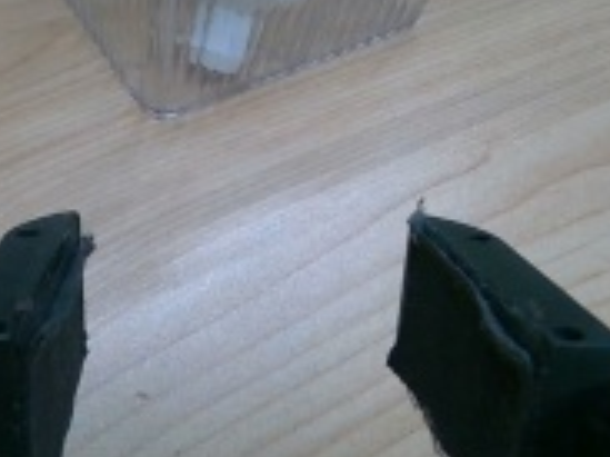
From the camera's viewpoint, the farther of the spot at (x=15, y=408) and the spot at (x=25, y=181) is the spot at (x=25, y=181).
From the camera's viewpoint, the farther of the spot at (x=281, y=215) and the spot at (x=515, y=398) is the spot at (x=281, y=215).
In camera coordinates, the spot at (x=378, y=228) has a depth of 196 mm.
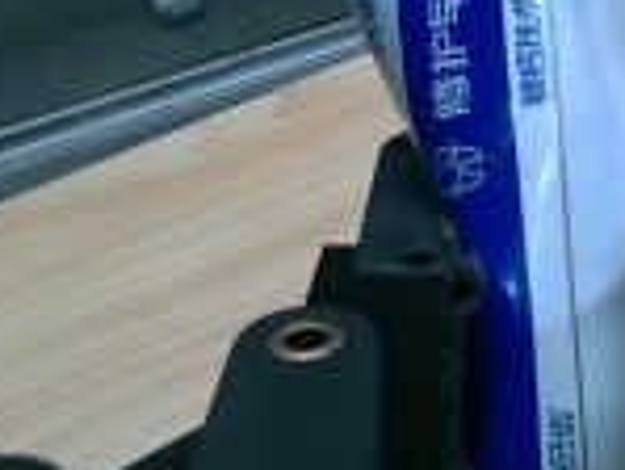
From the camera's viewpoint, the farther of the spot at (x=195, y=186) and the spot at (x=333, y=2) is the spot at (x=333, y=2).
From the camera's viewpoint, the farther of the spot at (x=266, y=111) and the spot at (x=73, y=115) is the spot at (x=73, y=115).
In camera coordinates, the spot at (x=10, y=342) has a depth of 355 mm.
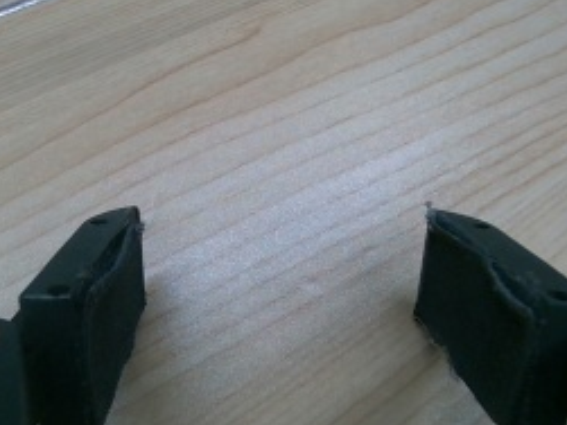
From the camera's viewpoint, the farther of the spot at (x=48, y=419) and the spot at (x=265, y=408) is the spot at (x=265, y=408).
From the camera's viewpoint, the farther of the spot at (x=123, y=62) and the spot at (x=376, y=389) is the spot at (x=123, y=62).
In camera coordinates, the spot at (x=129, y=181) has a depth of 120 mm.
